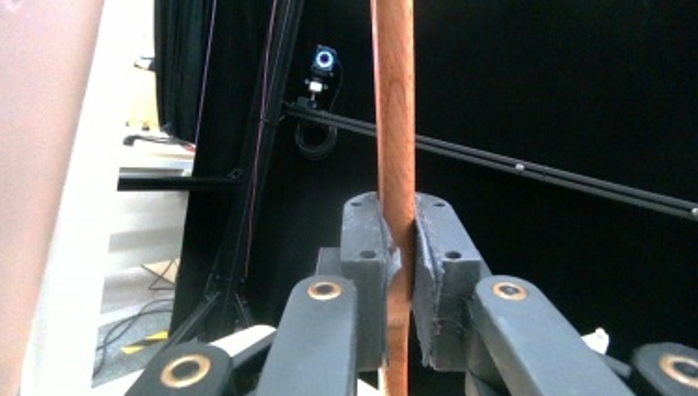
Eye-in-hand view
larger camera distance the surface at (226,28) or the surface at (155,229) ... the surface at (155,229)
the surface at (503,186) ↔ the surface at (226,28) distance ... 945 millimeters
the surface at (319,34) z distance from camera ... 1371 millimeters
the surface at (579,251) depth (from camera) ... 1016 millimeters
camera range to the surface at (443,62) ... 1174 millimeters
